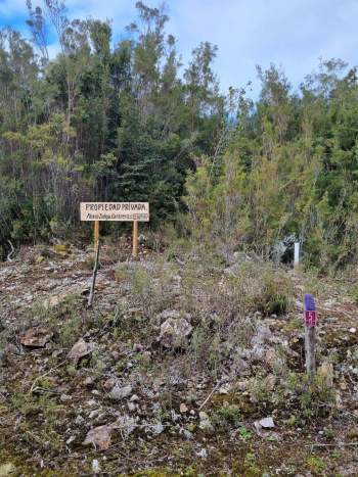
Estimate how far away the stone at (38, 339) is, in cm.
334.8
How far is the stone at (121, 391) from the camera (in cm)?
262.3
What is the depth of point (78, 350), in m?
3.094
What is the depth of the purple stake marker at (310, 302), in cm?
256.2
